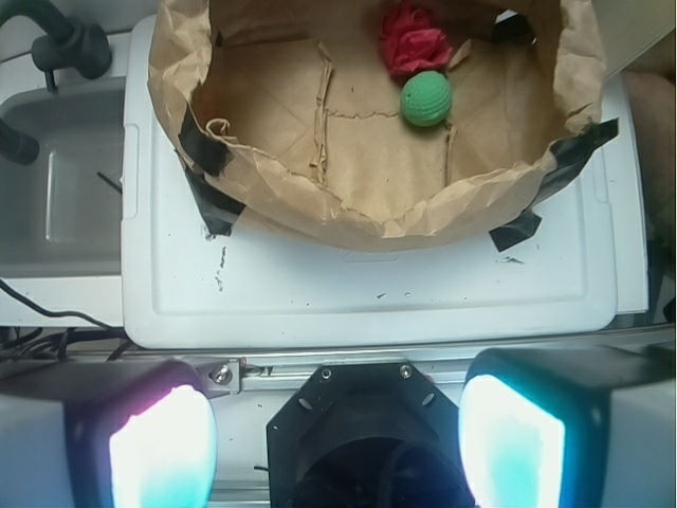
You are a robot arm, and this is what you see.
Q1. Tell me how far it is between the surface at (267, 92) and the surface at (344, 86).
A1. approx. 65 mm

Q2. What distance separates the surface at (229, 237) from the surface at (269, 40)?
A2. approx. 172 mm

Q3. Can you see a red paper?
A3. yes

